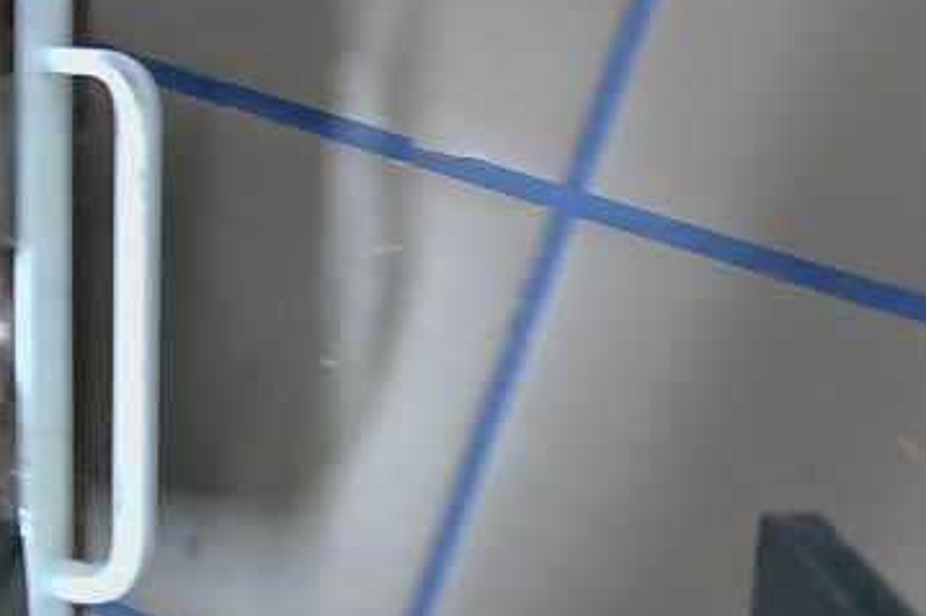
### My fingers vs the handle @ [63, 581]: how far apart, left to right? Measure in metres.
0.087 m left

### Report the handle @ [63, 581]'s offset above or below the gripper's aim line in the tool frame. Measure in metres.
0.101 m down

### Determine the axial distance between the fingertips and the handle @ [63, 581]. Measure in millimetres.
about 186 mm

